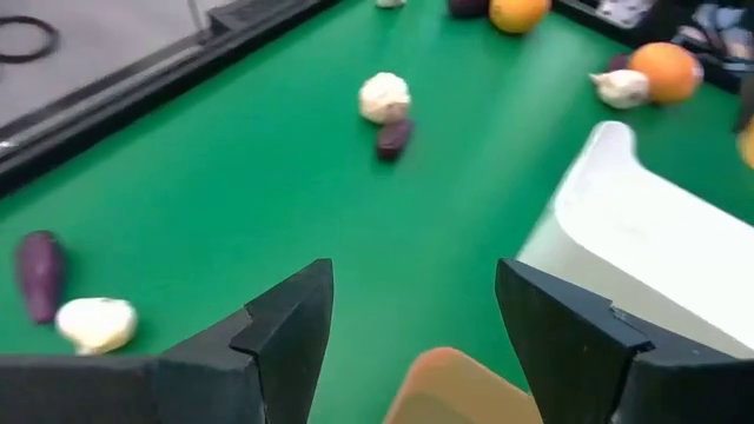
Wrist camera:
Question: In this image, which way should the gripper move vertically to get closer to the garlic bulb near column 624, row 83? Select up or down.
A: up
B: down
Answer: A

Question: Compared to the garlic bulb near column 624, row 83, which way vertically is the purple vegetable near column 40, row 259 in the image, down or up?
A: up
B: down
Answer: B

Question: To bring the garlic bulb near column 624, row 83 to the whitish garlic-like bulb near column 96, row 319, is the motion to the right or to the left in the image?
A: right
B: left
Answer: B

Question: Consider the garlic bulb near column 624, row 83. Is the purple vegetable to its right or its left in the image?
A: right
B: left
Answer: B

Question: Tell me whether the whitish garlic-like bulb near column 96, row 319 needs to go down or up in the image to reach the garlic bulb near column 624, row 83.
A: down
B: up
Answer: B

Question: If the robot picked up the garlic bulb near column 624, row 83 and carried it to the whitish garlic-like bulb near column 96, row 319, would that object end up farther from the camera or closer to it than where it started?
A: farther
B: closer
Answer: B

